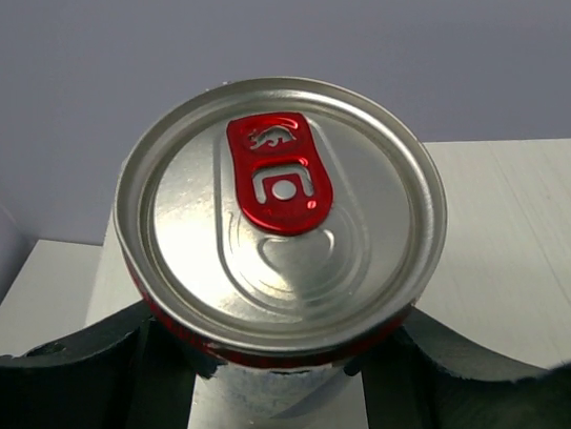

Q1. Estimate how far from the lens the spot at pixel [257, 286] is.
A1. approximately 80 millimeters

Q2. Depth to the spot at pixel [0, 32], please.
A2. approximately 372 millimeters

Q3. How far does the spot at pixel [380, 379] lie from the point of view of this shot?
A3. approximately 102 millimeters

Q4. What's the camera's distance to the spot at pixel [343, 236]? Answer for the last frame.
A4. approximately 85 millimeters

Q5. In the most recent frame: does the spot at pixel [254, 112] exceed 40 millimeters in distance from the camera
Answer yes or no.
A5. yes

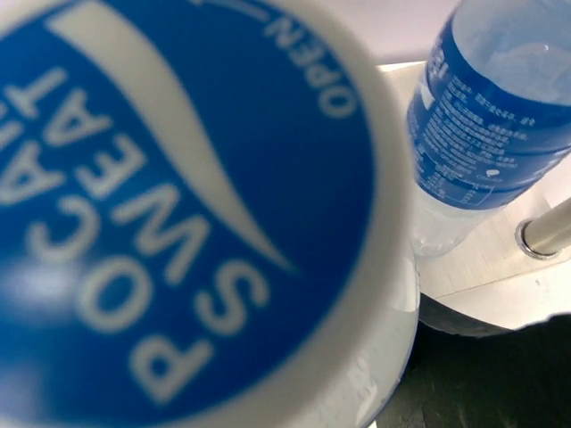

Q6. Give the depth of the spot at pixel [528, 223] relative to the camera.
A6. approximately 310 millimeters

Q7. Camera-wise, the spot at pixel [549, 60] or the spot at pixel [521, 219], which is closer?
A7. the spot at pixel [549, 60]

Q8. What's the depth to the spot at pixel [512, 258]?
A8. approximately 303 millimeters

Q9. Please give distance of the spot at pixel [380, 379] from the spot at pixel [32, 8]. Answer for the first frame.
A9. approximately 402 millimeters

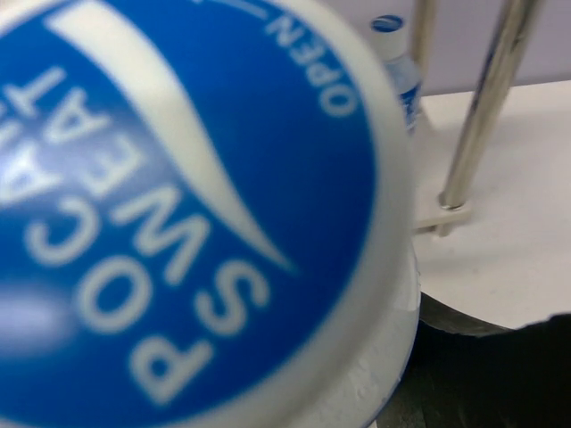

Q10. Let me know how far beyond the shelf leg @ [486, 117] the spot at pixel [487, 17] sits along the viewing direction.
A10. approximately 201 millimeters

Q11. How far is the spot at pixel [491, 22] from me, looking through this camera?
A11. approximately 505 millimeters

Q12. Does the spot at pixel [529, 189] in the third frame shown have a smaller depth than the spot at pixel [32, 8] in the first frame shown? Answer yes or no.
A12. no

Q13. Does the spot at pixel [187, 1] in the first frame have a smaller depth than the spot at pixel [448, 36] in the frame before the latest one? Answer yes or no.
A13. no

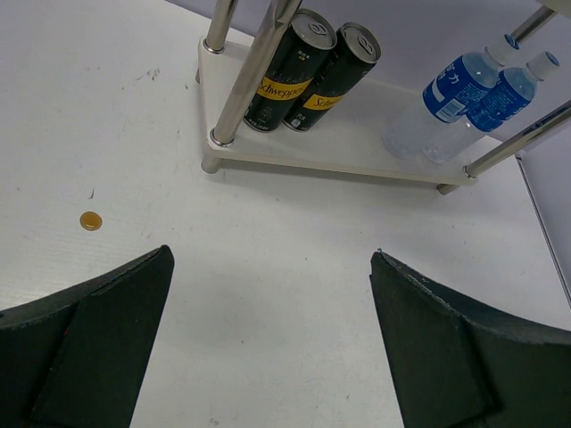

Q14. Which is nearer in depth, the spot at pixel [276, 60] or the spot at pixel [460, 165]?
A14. the spot at pixel [276, 60]

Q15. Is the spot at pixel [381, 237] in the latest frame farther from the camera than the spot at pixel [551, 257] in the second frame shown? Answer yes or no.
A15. yes

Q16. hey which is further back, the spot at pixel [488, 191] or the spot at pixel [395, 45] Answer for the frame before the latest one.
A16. the spot at pixel [488, 191]

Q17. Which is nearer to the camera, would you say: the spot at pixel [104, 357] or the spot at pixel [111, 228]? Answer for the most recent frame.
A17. the spot at pixel [104, 357]

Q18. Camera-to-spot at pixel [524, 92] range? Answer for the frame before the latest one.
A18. approximately 572 millimeters

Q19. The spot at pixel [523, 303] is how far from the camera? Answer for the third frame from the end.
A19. approximately 289 millimeters

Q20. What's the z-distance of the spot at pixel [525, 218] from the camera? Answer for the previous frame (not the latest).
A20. approximately 450 millimeters

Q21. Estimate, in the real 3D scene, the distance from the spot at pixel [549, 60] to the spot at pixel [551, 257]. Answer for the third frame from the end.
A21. approximately 257 millimeters

